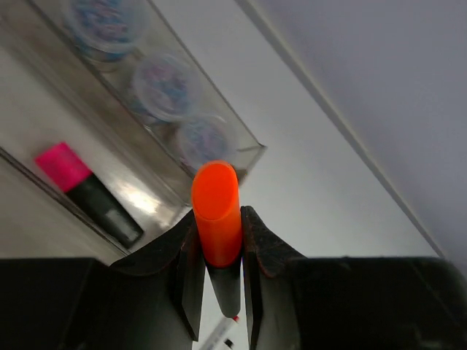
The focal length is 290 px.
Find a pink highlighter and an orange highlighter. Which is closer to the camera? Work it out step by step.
Pink highlighter: at (59, 162), depth ≈ 22.0 cm
Orange highlighter: at (214, 189), depth ≈ 9.5 cm
Compare the depths: 9.5 < 22.0
Answer: orange highlighter
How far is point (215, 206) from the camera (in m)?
0.092
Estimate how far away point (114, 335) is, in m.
0.049
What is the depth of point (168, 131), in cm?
25.1
